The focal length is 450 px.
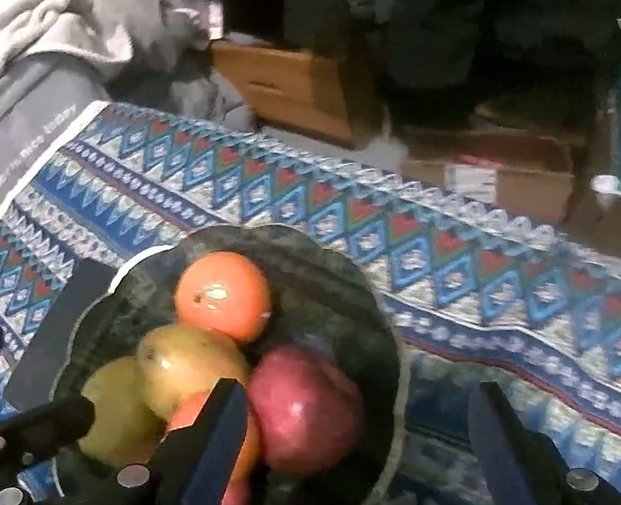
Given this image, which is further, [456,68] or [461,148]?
[461,148]

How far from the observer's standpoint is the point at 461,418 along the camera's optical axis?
0.742 feet

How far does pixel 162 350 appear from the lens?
23.1cm

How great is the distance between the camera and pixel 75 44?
19.05 inches

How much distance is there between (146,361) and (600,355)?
0.894 ft

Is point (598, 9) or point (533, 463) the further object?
point (598, 9)

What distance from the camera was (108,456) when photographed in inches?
9.52

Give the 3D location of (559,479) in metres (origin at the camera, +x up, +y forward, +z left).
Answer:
(-0.043, 0.068, -0.047)

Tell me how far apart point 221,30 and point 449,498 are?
3.114ft

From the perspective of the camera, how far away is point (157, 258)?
12.76 inches

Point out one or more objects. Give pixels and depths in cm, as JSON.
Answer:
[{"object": "orange", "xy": [221, 294], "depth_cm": 28.4}]

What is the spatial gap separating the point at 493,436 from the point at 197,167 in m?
0.373

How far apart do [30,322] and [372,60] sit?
697mm

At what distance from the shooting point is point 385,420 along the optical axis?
227 mm

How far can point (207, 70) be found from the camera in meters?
0.897

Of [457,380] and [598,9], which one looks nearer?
[457,380]

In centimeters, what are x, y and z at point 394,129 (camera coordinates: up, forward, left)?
(24.9, 87.0, -16.4)

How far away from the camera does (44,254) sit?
419mm
